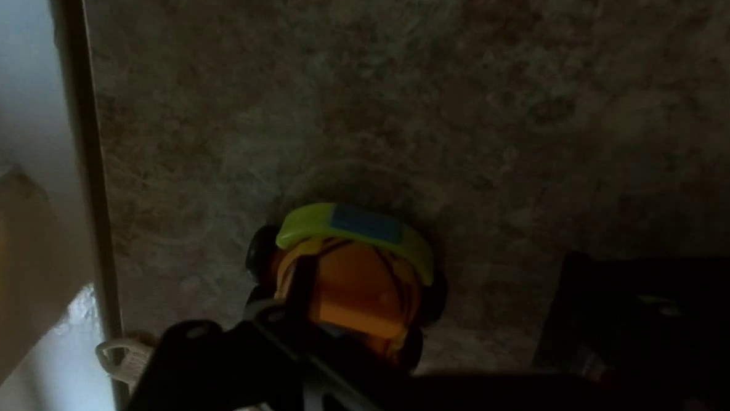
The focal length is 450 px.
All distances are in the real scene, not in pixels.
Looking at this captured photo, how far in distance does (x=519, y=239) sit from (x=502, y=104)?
0.228ft

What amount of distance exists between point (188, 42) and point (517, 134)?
5.56 inches

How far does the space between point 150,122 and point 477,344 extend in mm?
211

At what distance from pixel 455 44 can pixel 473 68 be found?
0.012 meters

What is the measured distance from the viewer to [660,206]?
0.654ft

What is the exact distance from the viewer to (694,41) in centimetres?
16.2

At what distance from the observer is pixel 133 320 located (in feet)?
0.953

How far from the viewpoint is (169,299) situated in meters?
0.275

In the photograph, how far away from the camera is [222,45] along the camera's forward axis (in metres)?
0.185

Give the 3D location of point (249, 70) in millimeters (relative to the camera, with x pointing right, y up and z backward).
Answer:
(-48, 56, -189)

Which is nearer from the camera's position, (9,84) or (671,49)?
(671,49)

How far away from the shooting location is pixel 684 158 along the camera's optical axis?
18.6 cm

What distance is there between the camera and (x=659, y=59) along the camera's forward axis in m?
0.167

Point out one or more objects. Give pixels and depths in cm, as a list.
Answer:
- orange toy vehicle [355,286]: 17.8 cm

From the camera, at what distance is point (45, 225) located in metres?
0.318

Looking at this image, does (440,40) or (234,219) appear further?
(234,219)

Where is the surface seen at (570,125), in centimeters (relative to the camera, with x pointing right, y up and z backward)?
(8.3, 3.2, -18.4)

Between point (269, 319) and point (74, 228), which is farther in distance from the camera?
point (74, 228)
